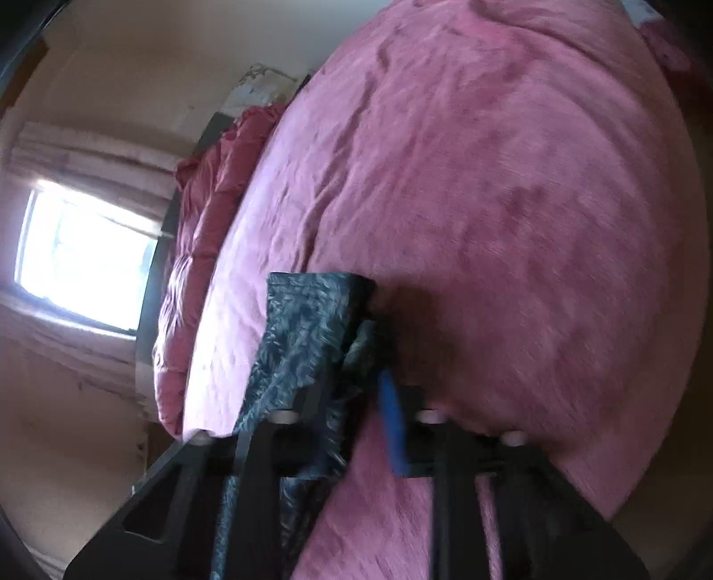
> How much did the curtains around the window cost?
The photo can't tell me what the curtains cost.
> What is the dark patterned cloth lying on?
A pink cover
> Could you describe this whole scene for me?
The view is tilted and shows a dark patterned cloth lying on a broad, soft pink cover, with a puffy reddish bundle of bedding at the far side. Bright light comes through a window with pale curtains, and dark gripper fingers are visible at the bottom.
> Is the pink cover seen at (512, 200) out past 62 millimetres from the camera? (yes/no)
yes
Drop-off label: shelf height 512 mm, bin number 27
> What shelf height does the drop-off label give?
512 mm
